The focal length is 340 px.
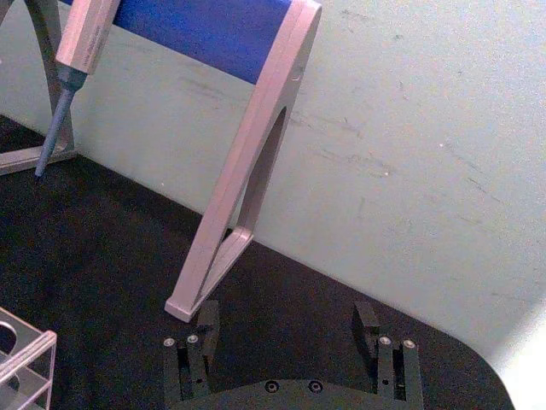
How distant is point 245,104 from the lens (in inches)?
15.84

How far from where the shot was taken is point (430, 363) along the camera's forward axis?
0.366 m

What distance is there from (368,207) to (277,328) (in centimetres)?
17.6

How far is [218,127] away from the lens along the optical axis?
1.378 feet

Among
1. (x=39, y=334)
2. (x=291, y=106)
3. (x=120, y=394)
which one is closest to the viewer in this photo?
(x=39, y=334)

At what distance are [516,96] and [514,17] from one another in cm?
7.0

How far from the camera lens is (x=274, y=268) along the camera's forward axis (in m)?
0.410

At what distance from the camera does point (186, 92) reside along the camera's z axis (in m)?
0.416

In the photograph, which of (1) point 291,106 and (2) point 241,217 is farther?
(2) point 241,217

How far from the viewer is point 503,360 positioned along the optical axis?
1.375 ft

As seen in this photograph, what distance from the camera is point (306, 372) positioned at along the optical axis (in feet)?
0.979

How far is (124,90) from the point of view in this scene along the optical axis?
0.437 m

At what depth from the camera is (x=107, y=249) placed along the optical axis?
34.0 centimetres

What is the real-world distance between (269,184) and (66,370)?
0.275 meters

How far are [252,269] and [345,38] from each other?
0.893 ft

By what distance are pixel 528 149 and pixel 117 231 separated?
1.437 ft

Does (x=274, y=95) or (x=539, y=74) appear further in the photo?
(x=539, y=74)

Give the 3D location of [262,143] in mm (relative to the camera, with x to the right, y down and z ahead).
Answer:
(-7, -49, 268)

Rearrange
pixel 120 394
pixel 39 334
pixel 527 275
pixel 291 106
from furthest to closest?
1. pixel 527 275
2. pixel 291 106
3. pixel 120 394
4. pixel 39 334

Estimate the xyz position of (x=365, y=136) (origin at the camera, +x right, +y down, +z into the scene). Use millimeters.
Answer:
(105, -77, 374)

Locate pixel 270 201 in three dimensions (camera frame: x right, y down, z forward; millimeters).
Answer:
(-1, -5, 430)

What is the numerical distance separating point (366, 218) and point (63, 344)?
324 mm

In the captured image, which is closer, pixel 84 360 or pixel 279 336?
pixel 84 360
